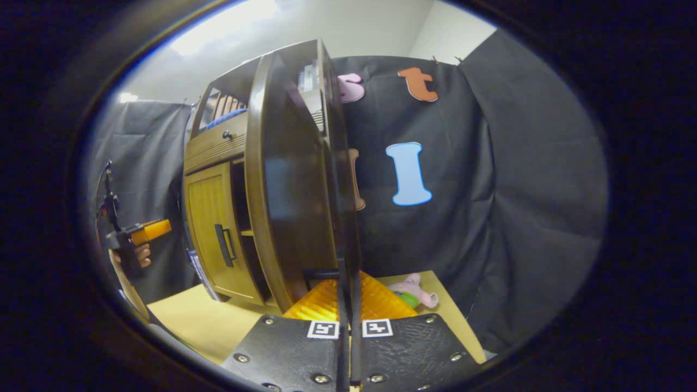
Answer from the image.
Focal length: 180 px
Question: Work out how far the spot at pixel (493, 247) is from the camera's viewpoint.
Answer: ~668mm

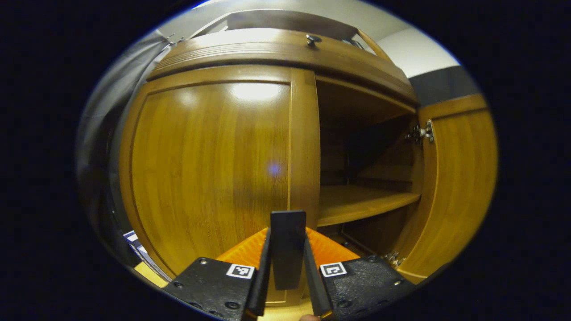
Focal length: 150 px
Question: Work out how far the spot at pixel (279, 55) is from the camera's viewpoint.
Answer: ~144mm

